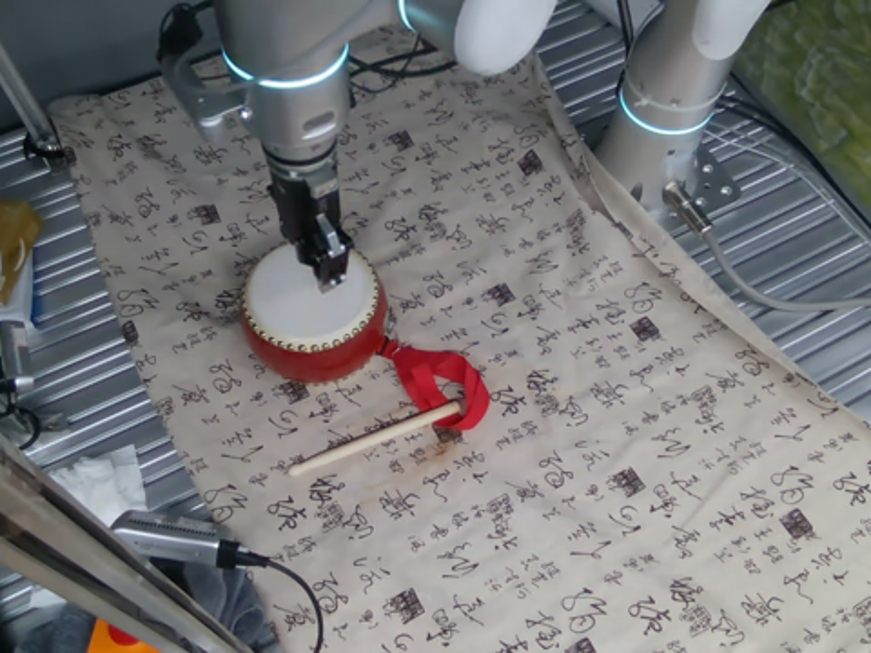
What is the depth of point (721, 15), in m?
0.893
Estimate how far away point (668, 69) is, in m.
0.994
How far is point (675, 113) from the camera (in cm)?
104.7
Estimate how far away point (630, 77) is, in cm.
105.9
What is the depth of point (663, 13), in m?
0.959
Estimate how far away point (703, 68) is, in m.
0.979
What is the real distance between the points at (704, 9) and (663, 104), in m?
0.162
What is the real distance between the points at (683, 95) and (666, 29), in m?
0.089
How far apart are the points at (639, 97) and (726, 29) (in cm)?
15.3
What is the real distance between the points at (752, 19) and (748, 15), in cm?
1.7
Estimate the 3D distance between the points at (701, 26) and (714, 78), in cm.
10.4
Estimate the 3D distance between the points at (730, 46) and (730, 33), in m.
0.029
